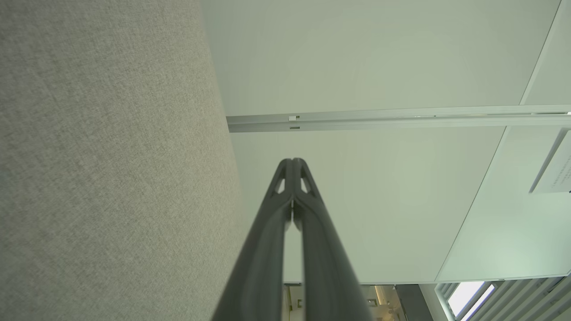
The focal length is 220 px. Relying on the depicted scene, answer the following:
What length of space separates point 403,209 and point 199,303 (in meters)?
0.861

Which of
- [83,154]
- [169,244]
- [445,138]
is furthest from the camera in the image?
[445,138]

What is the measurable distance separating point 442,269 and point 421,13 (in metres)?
1.192

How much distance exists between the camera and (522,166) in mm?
757

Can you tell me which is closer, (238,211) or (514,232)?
(238,211)

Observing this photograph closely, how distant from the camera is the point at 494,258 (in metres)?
1.012

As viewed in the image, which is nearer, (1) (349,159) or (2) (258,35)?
(2) (258,35)

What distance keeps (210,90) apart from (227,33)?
0.362 meters

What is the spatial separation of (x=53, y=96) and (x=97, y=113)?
0.028 meters

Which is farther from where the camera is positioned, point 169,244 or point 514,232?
point 514,232

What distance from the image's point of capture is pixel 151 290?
0.193 m

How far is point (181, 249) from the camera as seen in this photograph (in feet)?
0.788

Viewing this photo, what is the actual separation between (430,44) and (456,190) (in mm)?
569

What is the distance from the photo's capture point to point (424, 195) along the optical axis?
2.785ft

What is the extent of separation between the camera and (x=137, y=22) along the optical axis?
7.23 inches

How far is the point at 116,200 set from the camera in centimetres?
16.0

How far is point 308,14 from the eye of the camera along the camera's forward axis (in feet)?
1.895

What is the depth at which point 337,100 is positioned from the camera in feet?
2.266

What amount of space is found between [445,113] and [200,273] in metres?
0.786

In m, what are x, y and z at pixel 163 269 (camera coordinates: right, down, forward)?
(-0.122, 0.118, 0.209)

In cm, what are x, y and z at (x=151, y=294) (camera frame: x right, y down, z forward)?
(-12.5, 13.3, 19.2)

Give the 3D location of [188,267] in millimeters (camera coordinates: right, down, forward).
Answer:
(-117, 140, 254)

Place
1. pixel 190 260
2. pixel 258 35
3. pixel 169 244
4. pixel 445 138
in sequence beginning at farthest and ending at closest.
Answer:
pixel 445 138 → pixel 258 35 → pixel 190 260 → pixel 169 244
